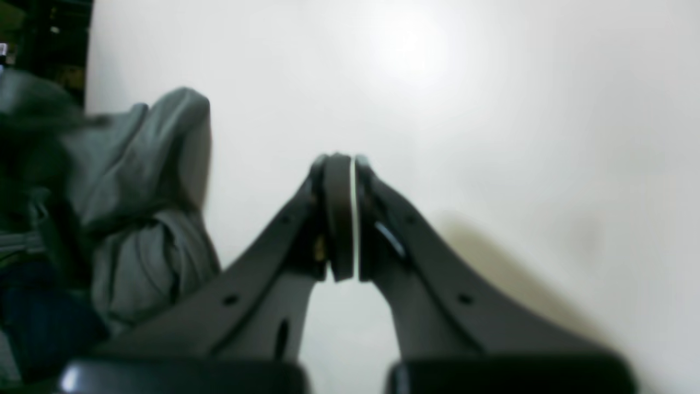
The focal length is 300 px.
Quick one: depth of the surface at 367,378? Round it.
16 cm
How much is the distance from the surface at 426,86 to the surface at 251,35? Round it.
15 cm
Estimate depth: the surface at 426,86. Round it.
14 cm
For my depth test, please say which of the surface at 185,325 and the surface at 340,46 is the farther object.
the surface at 340,46
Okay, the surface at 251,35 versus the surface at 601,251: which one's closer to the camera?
the surface at 601,251
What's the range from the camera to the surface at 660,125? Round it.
9 cm
